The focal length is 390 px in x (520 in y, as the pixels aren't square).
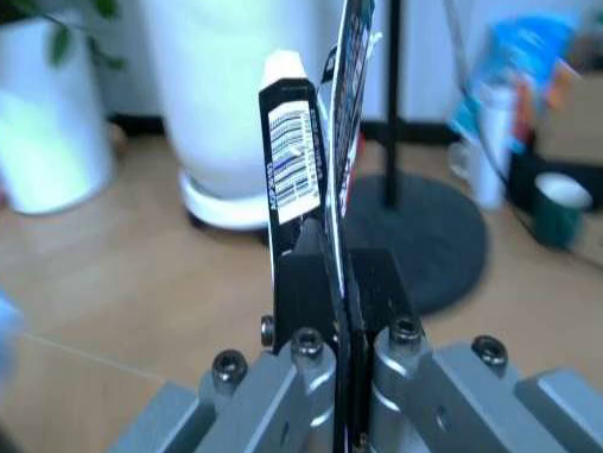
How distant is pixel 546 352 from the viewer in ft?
2.179

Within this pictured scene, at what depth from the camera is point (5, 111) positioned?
3.473 ft

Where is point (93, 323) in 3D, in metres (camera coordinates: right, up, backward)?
(-0.468, -0.164, -0.833)

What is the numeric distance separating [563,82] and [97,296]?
45.63 inches

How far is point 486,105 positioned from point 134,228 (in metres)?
0.953

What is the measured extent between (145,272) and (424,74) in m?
0.899

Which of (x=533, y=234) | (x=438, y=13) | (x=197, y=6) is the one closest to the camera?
(x=197, y=6)

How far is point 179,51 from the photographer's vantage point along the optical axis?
771 mm

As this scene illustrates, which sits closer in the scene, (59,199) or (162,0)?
(162,0)

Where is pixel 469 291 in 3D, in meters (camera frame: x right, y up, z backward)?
(0.325, -0.095, -0.751)

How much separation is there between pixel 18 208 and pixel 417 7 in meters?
1.337

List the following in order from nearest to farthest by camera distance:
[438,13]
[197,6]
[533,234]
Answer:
1. [197,6]
2. [533,234]
3. [438,13]

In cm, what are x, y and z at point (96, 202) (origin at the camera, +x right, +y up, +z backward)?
(-67.8, 5.9, -123.5)

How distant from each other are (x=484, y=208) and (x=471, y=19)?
1.327 feet

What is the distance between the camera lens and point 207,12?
0.724 m

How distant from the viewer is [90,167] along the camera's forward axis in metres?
1.237

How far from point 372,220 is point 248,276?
0.982ft

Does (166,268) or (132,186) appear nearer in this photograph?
(166,268)

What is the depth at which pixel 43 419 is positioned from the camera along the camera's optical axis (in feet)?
2.214

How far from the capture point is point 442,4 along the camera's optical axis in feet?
3.535

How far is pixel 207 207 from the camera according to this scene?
0.926 m

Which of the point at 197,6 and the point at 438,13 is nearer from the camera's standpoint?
the point at 197,6

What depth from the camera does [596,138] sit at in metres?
0.816
